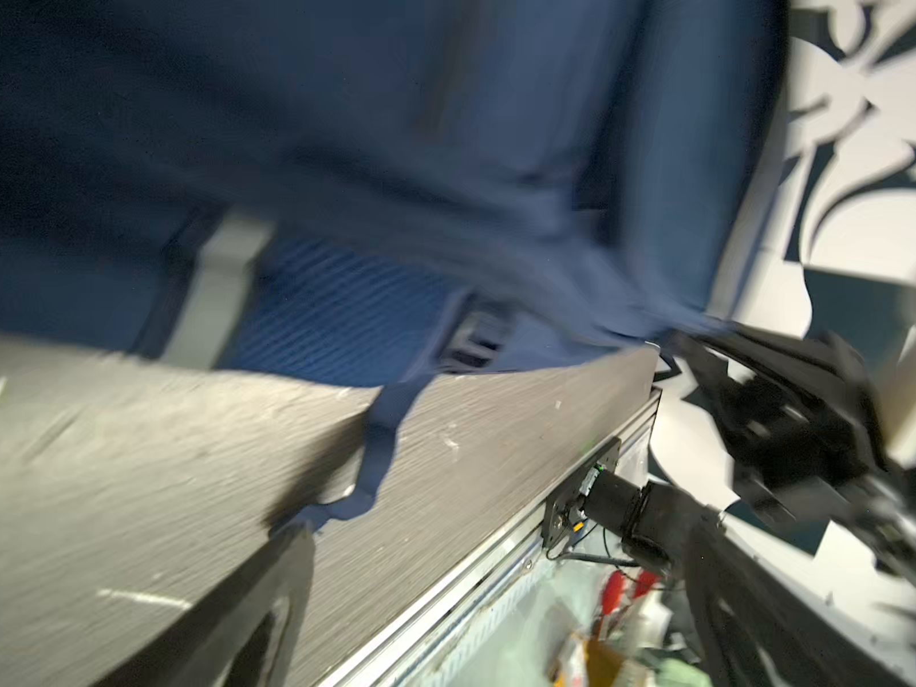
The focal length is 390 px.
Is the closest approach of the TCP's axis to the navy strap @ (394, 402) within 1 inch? no
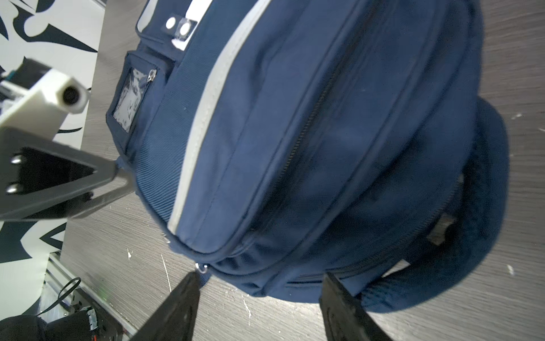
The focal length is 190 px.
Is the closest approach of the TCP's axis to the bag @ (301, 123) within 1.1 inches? no
